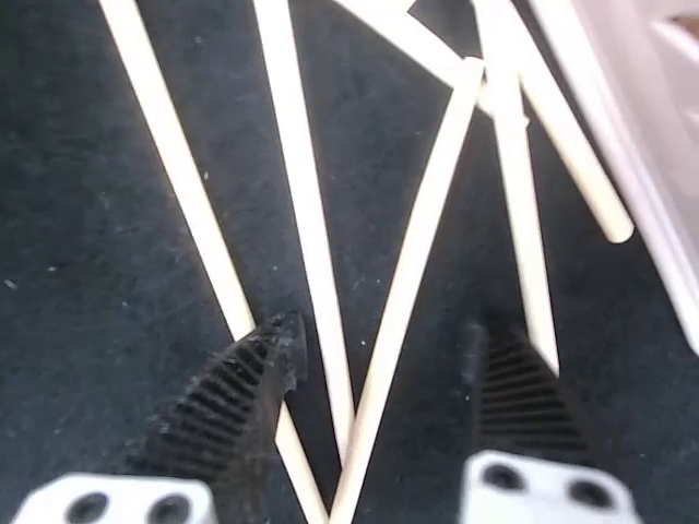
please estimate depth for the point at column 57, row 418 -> Approximately 0.12 m.
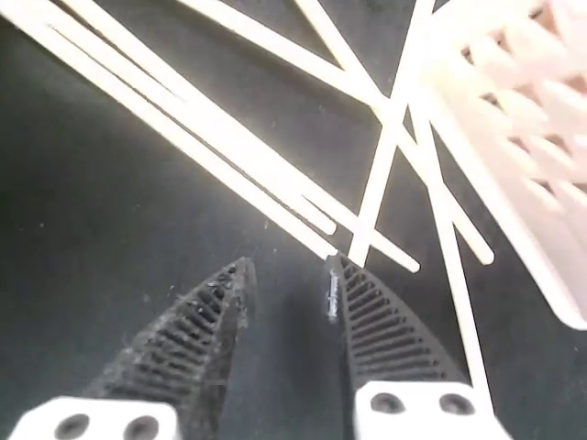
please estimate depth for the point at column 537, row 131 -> Approximately 0.13 m.
